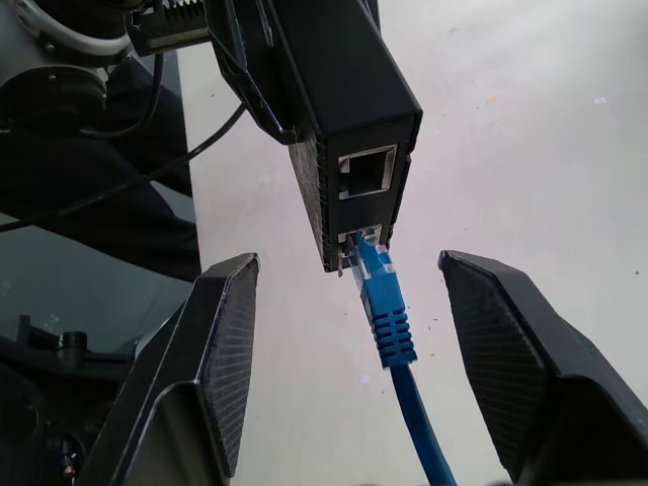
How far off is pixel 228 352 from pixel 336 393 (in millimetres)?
150

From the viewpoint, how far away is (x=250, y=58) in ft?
0.31

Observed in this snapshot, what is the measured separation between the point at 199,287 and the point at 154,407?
2.6 cm

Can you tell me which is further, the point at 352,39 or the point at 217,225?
the point at 217,225

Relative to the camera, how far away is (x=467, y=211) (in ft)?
0.80

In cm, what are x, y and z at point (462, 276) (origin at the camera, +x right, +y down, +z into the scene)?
(3.5, 0.8, 9.8)

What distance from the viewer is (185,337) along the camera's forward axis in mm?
66

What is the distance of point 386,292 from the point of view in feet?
0.32

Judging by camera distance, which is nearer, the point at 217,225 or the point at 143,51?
the point at 143,51

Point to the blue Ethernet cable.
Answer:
(390,325)

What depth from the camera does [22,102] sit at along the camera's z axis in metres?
0.22

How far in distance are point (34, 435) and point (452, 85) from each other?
0.41m

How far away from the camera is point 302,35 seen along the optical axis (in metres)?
0.08

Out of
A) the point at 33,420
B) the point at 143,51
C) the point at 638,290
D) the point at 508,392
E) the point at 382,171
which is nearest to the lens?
the point at 508,392

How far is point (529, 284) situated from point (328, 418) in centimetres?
15.9

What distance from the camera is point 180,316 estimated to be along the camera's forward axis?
0.07 m

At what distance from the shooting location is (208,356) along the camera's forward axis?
63 mm

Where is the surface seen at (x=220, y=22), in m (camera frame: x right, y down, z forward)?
(-0.024, -0.053, 0.096)
